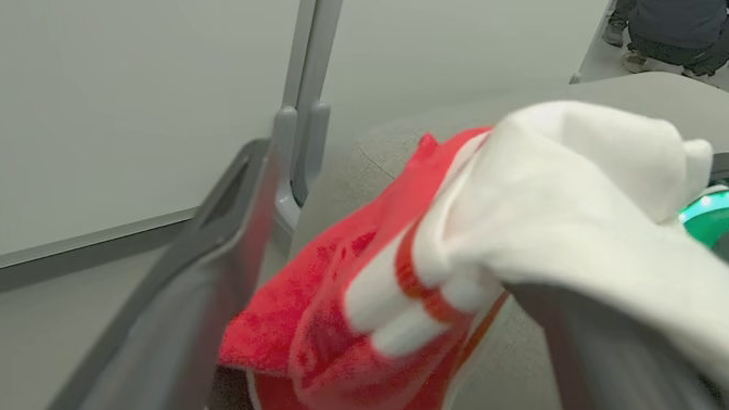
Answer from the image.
> Is the camera closer to the spot at pixel column 238, row 63 than to the spot at pixel column 8, row 156?
no
> Is the camera closer to the spot at pixel column 359, row 409 than to the spot at pixel column 157, row 182?
yes
> Is the camera closer to the spot at pixel column 13, row 291 than to the spot at pixel column 501, row 382?
no
> Estimate the distance between the camera and the spot at pixel column 156, row 123. (Unit: m)
Close to 0.694 meters.
> Could you tell me how far apart the spot at pixel column 501, row 382 and the spot at pixel column 238, row 63 really are in m?
It's about 0.522 meters.
